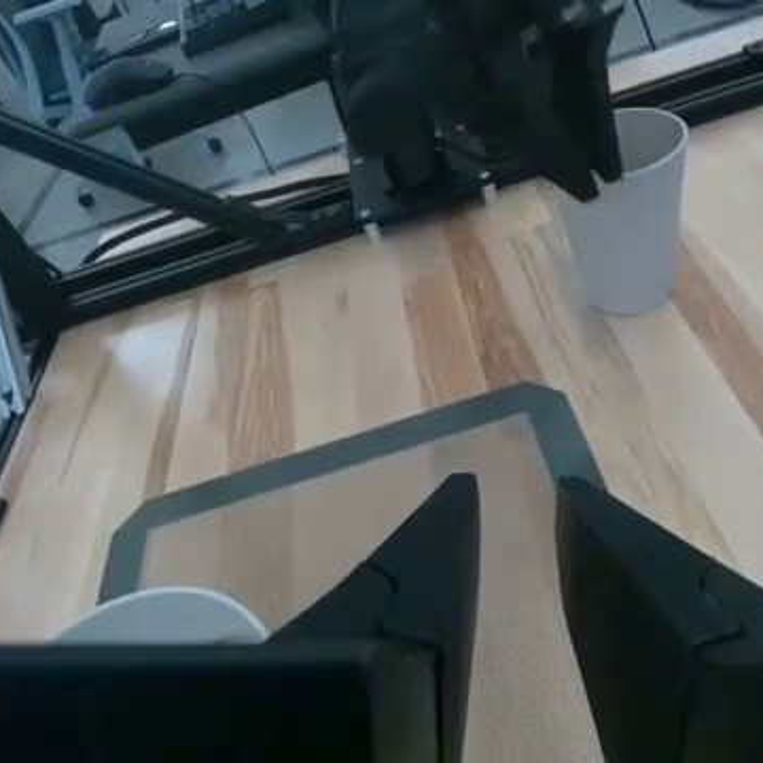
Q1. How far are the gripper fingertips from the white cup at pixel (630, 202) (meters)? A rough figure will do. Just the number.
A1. 0.30

